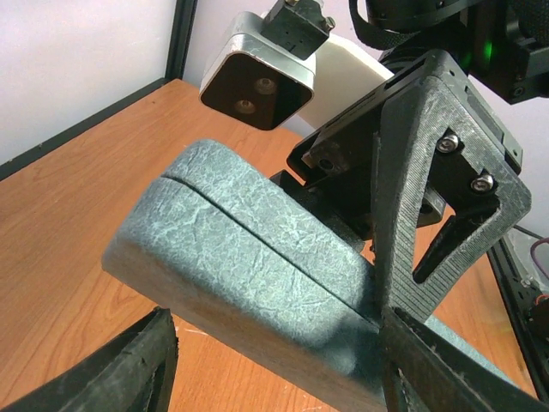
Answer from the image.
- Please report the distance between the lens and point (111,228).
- 38.4cm
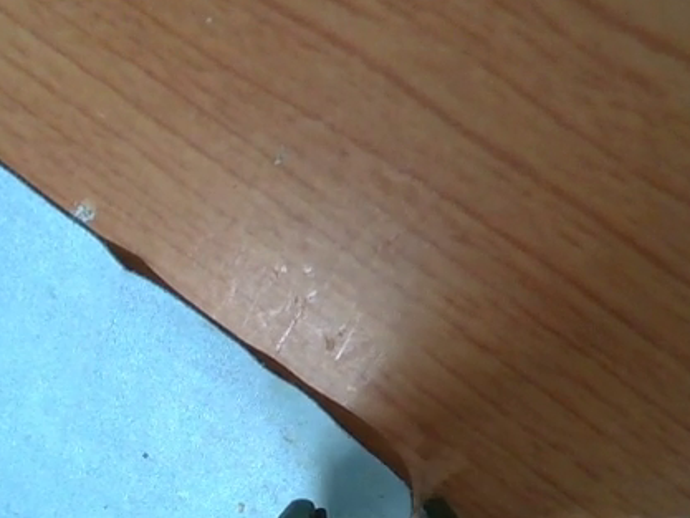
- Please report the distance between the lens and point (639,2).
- 6.7cm
